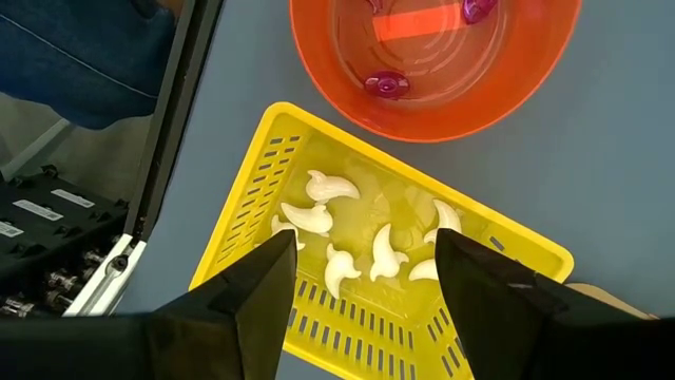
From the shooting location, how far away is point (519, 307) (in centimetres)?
6.7

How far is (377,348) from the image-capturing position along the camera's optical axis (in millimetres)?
199

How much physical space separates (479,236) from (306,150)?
0.116m

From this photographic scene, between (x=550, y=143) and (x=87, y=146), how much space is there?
3.635 feet

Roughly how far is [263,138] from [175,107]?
3.61 inches

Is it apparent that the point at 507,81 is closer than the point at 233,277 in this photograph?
No

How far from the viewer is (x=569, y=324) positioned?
5.5cm

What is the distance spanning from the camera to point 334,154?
20.1cm

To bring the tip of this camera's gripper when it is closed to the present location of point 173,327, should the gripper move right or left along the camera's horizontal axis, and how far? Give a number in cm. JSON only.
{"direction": "left", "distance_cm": 2.9}

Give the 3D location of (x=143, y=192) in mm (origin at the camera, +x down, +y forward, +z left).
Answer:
(2, 222, 126)

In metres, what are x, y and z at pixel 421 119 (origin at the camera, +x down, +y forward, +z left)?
(-0.035, 0.174, -0.043)

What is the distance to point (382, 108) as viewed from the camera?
0.597 ft

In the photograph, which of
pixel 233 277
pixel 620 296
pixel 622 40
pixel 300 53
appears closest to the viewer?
pixel 233 277

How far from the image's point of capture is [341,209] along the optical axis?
0.691 ft

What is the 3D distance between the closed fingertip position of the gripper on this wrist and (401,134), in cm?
6.6

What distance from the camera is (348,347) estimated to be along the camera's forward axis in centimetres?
19.3

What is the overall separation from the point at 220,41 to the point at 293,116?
0.085 meters

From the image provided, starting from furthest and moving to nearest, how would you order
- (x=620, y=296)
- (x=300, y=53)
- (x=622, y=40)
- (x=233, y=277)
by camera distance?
(x=620, y=296)
(x=622, y=40)
(x=300, y=53)
(x=233, y=277)

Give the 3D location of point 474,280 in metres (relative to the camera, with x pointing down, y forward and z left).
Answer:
(0.022, 0.084, -0.034)

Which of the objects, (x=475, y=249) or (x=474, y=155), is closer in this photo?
(x=475, y=249)

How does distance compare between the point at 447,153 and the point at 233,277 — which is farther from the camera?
the point at 447,153

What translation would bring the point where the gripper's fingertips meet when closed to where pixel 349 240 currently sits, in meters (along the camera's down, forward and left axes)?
(0.013, 0.106, 0.002)

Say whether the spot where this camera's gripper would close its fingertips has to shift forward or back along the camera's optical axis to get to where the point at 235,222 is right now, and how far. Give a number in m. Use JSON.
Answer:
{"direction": "forward", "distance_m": 0.060}

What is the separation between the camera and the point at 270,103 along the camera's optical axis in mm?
200

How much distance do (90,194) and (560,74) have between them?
0.478 meters

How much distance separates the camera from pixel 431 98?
0.617ft

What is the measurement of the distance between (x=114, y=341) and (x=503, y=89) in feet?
0.565
